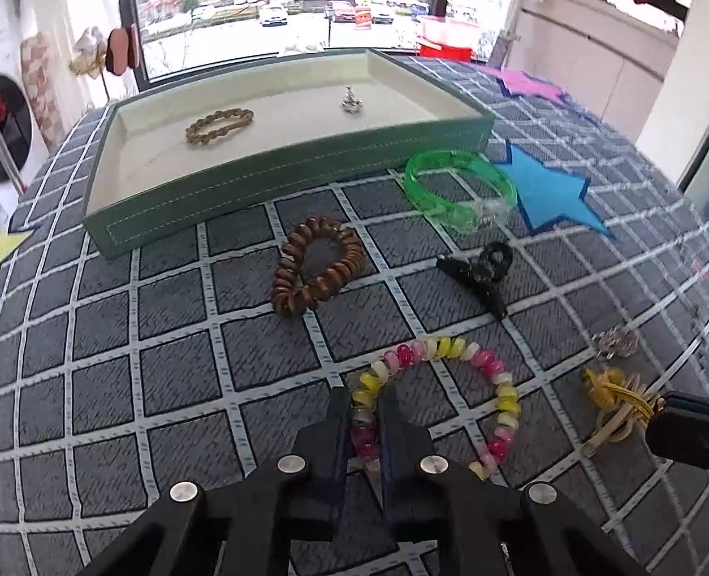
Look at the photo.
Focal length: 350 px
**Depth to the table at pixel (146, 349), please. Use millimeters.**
Approx. 141 mm.

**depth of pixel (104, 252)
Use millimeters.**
Approx. 167 mm.

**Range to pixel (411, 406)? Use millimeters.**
Approx. 132 mm.

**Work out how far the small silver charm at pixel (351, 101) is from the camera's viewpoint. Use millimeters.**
Approx. 288 mm.

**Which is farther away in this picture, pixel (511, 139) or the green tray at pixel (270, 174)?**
Pixel (511, 139).

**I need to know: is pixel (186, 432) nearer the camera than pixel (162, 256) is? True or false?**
True.

